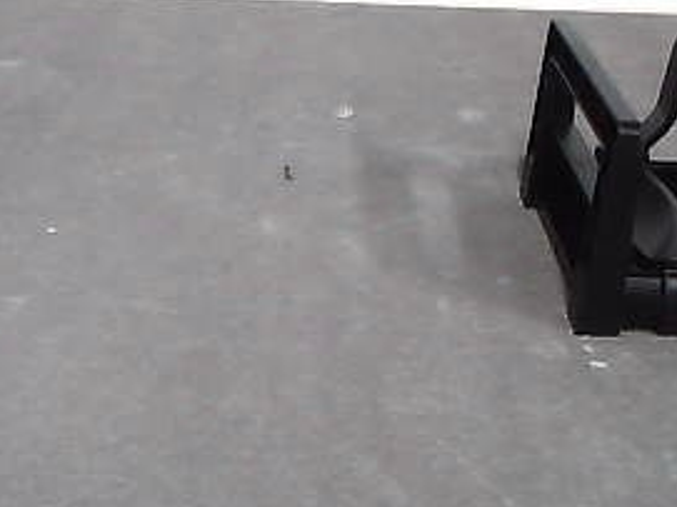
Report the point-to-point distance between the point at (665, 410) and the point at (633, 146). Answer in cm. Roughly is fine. 9
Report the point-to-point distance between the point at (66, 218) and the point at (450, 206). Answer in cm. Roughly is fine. 17
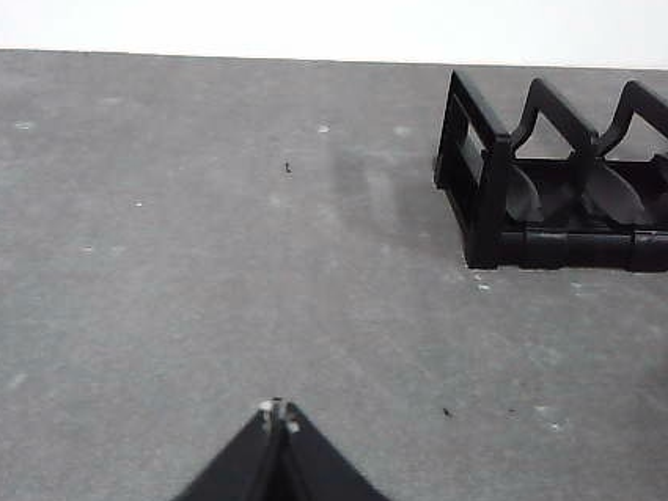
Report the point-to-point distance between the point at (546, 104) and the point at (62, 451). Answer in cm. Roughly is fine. 36
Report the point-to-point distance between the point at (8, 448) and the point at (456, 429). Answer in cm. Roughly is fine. 19
